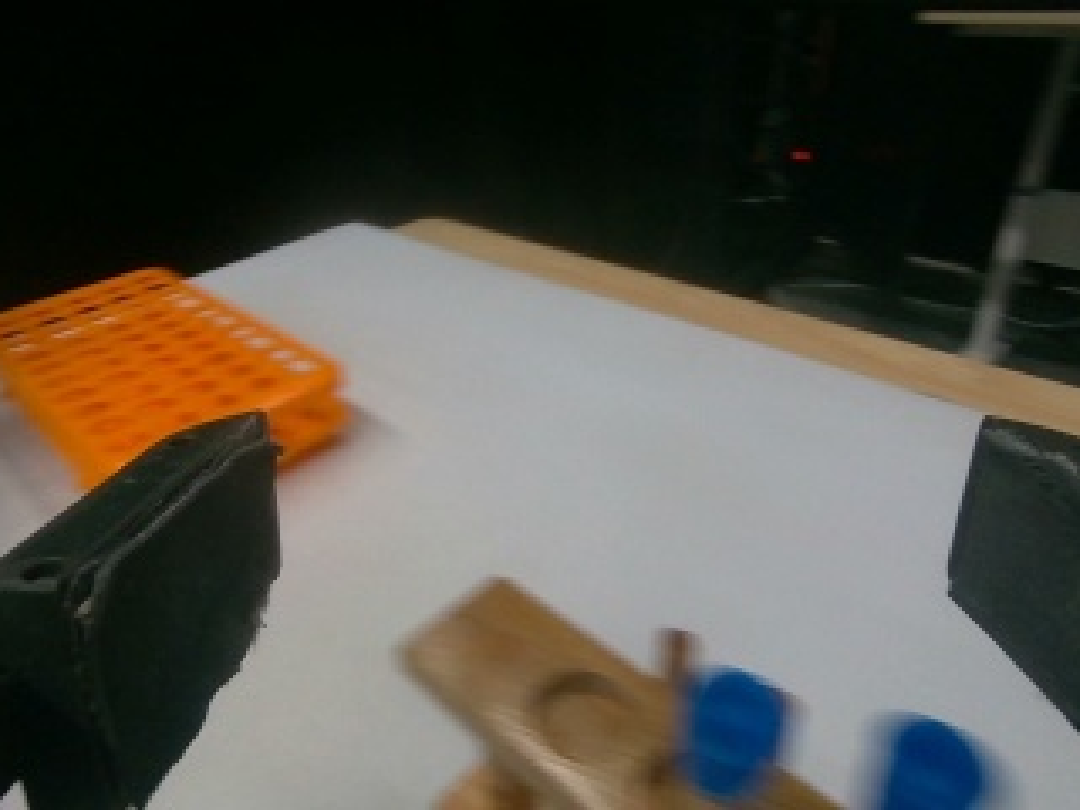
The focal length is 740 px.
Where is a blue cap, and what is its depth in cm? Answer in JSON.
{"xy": [737, 703], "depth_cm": 11.6}
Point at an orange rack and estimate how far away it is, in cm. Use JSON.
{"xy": [129, 359], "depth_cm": 40.3}
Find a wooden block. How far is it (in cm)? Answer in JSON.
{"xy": [568, 713], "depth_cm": 16.2}
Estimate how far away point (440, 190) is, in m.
1.685
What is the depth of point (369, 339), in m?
0.518
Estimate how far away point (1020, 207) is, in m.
1.453
